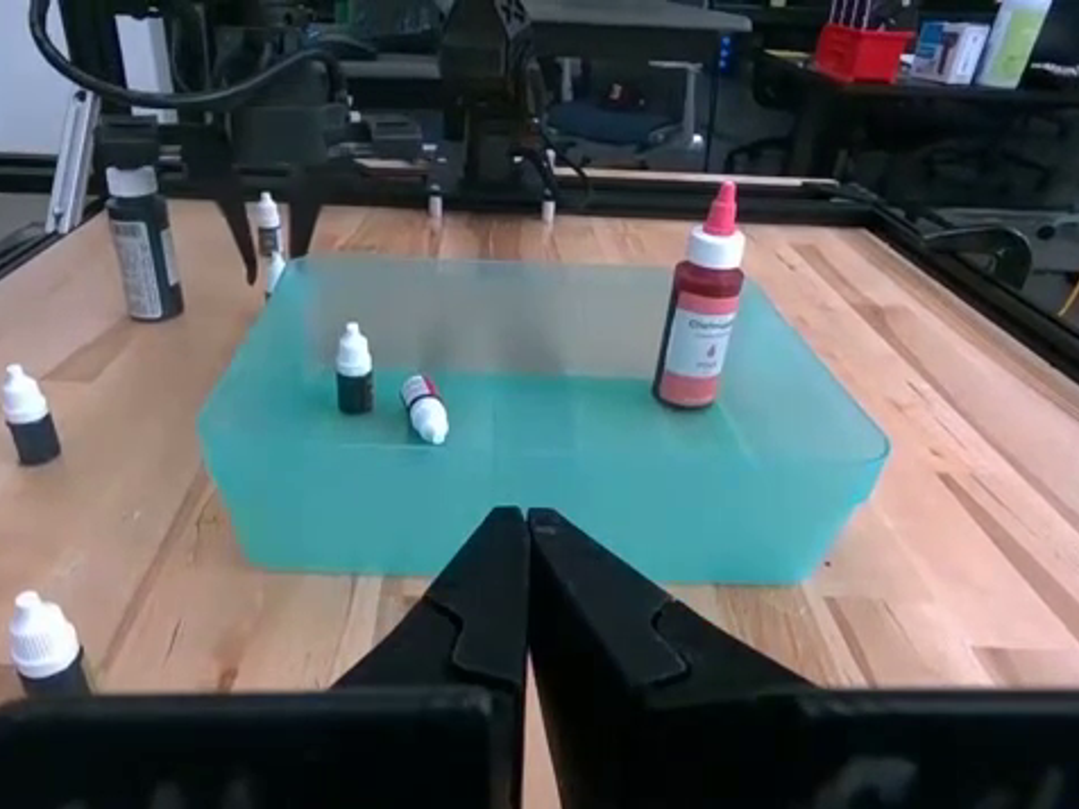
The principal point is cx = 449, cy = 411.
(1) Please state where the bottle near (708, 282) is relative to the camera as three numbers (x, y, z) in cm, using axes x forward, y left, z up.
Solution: (36.9, -12.6, 6.4)
